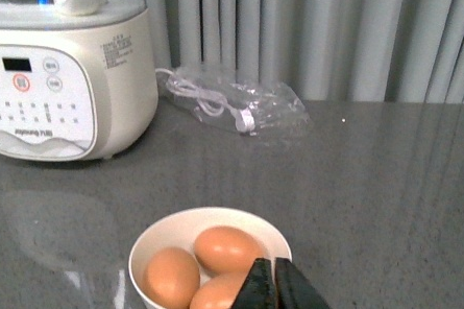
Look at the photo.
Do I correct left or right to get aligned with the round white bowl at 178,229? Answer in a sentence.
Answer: From the hand's current position, the round white bowl at 178,229 is to the left.
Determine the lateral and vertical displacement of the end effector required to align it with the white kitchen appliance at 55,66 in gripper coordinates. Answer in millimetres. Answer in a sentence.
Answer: Aligning the claw with the white kitchen appliance at 55,66 in the tool frame takes 186 millimetres left and 44 millimetres down.
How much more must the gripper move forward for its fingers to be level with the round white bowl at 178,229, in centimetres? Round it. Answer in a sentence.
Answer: Along where the gripper points, the separation between its tips and the round white bowl at 178,229 is 20 centimetres.
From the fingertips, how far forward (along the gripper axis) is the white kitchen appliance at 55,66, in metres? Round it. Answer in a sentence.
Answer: The fingertips would draw even with the white kitchen appliance at 55,66 after a forward move of 0.34 metres.
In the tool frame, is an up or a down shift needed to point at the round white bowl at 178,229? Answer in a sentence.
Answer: For pointing at the round white bowl at 178,229, the required vertical shift in the end effector's frame is down.
